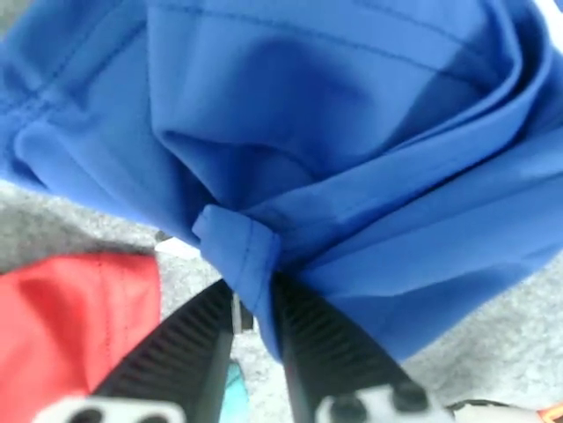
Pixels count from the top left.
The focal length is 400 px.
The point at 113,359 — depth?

14.1 cm

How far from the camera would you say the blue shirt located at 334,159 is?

12.3 cm

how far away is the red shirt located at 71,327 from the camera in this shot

12.7 cm

